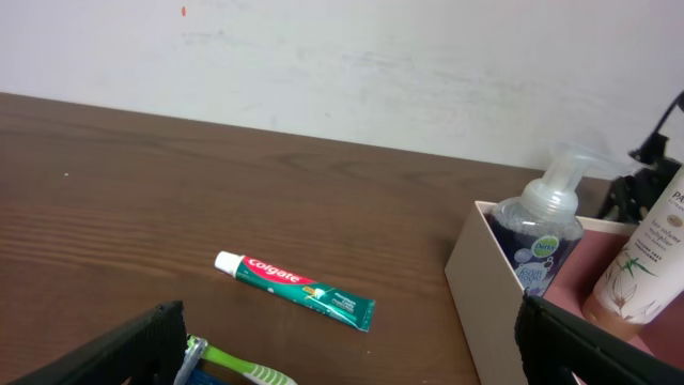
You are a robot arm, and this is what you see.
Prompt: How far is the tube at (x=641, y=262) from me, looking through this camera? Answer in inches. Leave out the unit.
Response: 11.7

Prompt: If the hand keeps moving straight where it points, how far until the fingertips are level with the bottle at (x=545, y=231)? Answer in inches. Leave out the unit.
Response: 6.7

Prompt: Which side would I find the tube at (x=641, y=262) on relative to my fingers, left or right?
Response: right

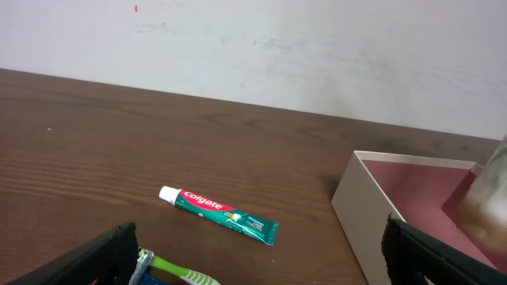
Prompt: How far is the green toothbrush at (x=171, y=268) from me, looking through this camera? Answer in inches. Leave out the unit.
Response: 9.5

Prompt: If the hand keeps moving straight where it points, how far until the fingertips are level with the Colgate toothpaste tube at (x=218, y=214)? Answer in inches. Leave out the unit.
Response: 6.4

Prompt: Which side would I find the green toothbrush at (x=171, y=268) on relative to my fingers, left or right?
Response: left

